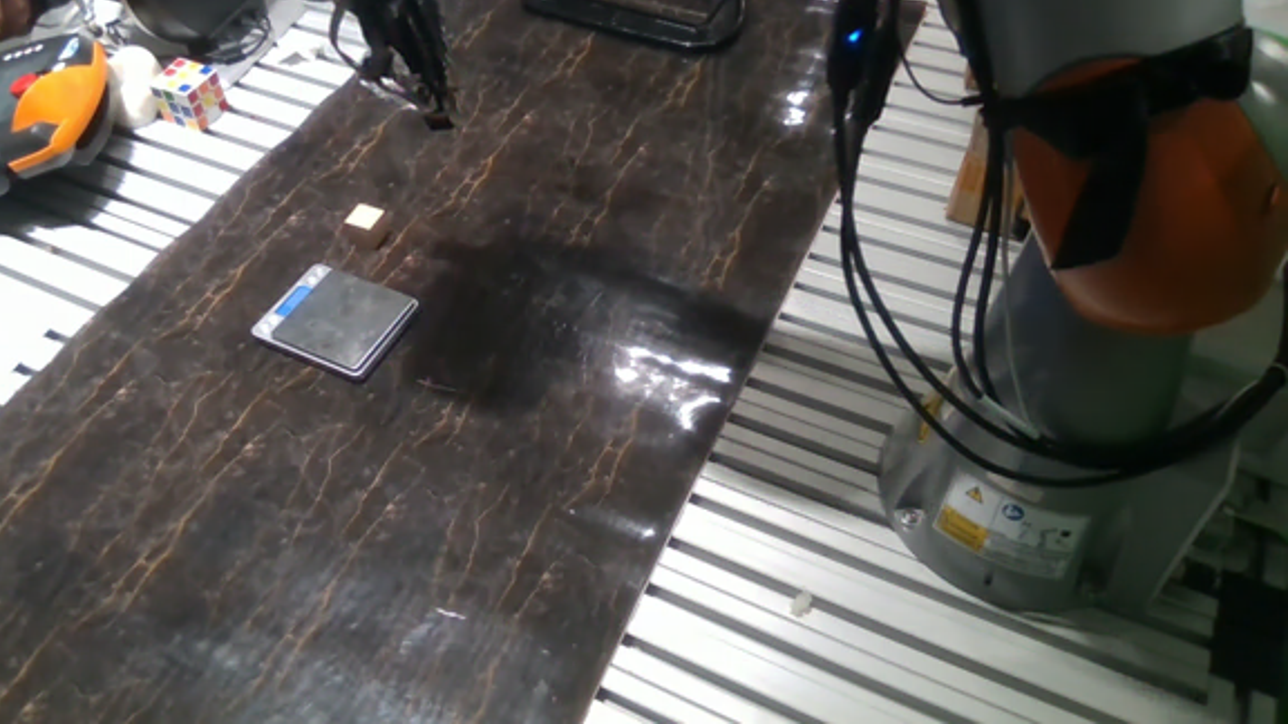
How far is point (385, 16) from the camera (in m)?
0.751
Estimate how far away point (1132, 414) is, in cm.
65.4
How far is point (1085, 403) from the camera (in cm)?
65.8
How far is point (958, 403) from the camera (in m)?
0.714
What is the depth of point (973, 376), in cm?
69.9
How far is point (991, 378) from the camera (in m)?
0.687
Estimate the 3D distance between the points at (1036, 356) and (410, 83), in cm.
48.4
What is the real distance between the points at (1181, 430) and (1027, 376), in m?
0.105
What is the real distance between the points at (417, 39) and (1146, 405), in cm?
56.7
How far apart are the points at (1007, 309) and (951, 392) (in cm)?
7.0
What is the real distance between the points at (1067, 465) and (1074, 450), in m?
0.014
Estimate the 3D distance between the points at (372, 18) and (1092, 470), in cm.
58.2
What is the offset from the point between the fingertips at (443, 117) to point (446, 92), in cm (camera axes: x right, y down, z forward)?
0.4, -1.7, -1.4
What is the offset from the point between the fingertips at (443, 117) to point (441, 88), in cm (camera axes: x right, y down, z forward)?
0.0, -2.0, -1.7
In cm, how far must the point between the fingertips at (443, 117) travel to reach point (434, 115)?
2.7
